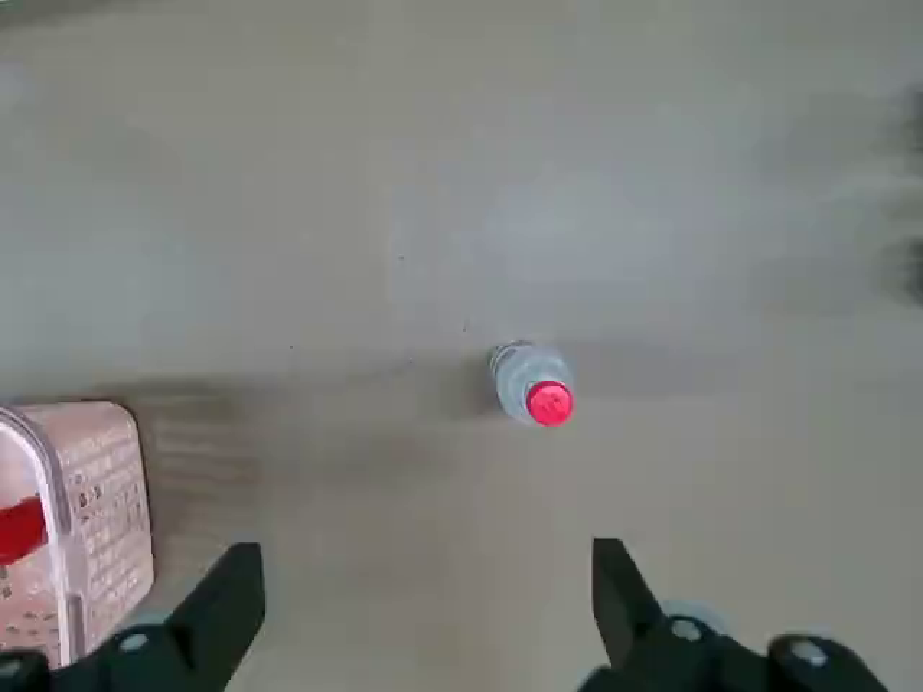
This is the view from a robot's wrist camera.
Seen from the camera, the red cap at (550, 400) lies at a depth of 38.9 centimetres.
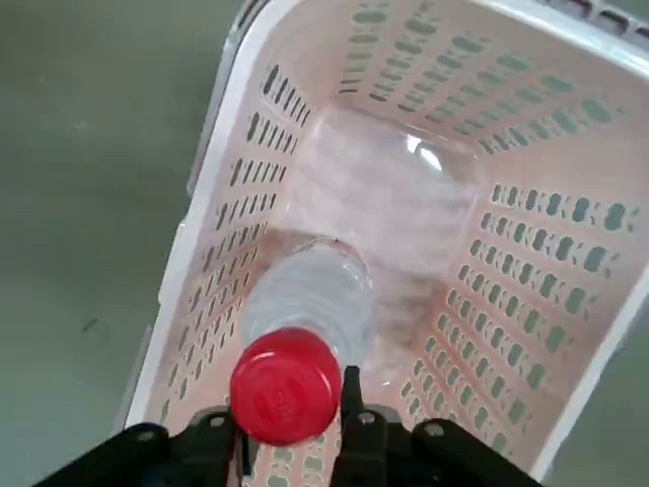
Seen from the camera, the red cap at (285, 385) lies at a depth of 11.7 centimetres.
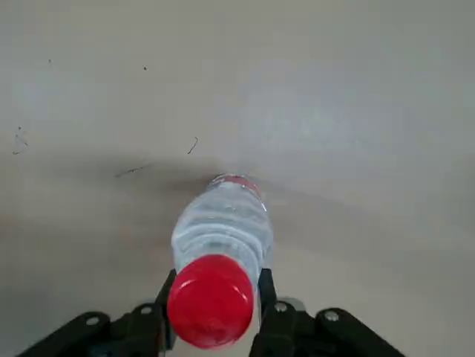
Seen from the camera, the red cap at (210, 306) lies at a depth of 11.5 centimetres.
